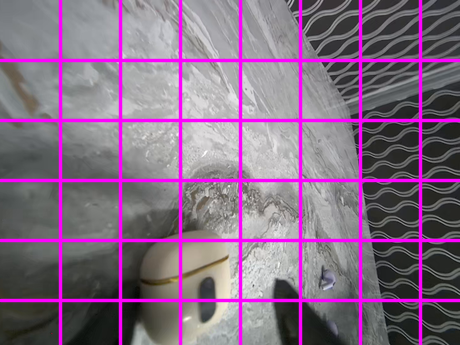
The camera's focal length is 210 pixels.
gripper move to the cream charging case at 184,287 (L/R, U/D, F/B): left: 0.4 inches, up: 0.2 inches and back: 0.0 inches
